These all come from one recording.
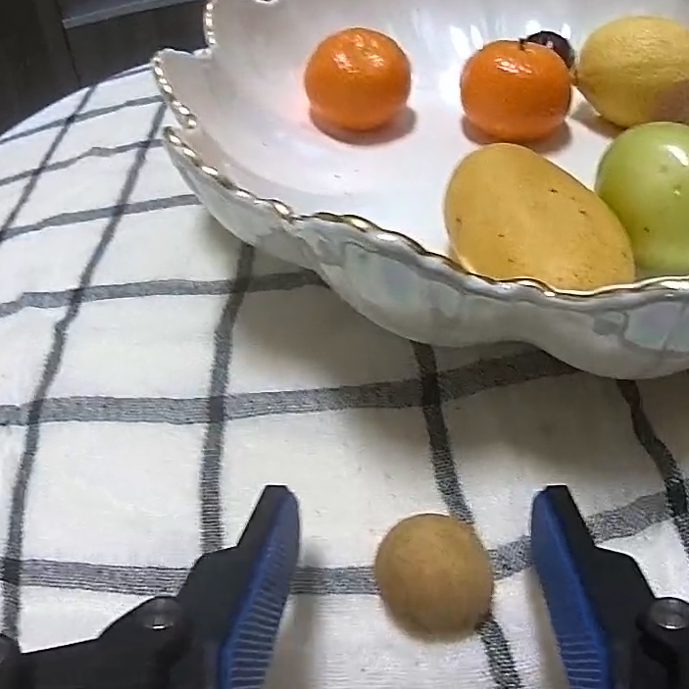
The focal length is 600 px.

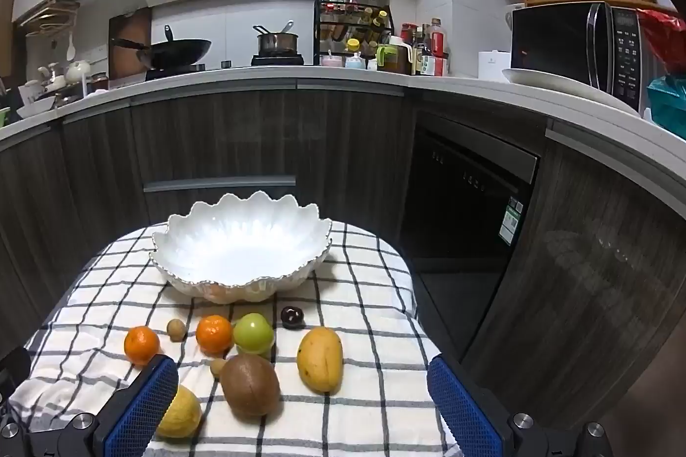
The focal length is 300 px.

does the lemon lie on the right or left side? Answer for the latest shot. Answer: left
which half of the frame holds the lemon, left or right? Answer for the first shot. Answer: right
